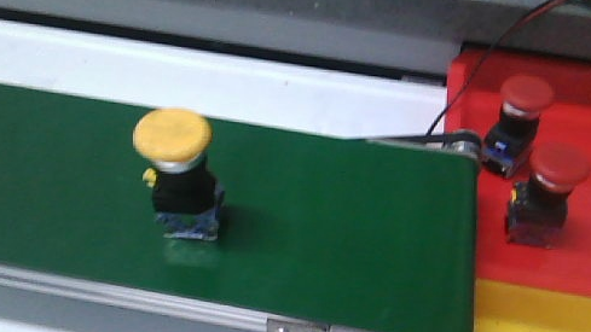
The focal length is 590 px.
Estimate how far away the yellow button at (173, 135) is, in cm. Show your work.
Real size ~ 3.8 cm
Edge pixels: (133, 135), (210, 135)
Size in the image = 210 - 133 = 77 px
Depth = focal length * real size / size in the image = 590 * 3.8 / 77 = 29.1 cm
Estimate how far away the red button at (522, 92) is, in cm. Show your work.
Real size ~ 3.7 cm
Edge pixels: (500, 88), (552, 98)
Size in the image = sqrt((552 - 500)**2 + (98 - 88)**2) = 53 px
Depth = focal length * real size / size in the image = 590 * 3.7 / 53 = 41.2 cm
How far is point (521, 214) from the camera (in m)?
0.419
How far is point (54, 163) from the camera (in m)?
0.383
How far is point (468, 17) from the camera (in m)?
0.493
